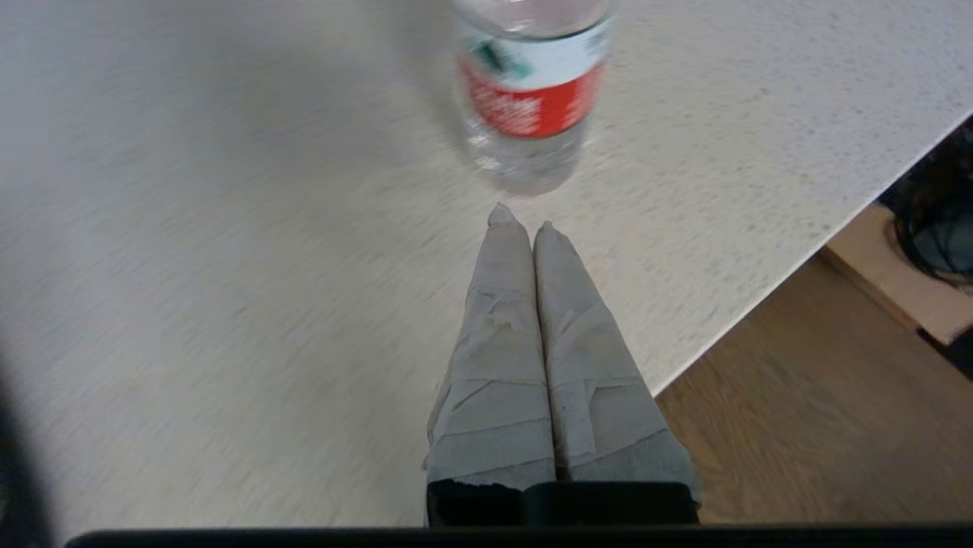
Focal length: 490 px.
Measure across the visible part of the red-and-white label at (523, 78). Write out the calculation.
Real span ~ 5.6 cm
Edges: (462, 78), (599, 79)
Apparent span = sqrt((599 - 462)**2 + (79 - 78)**2) = 137 px
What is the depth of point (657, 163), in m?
0.28
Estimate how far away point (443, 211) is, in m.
0.27
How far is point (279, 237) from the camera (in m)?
0.27
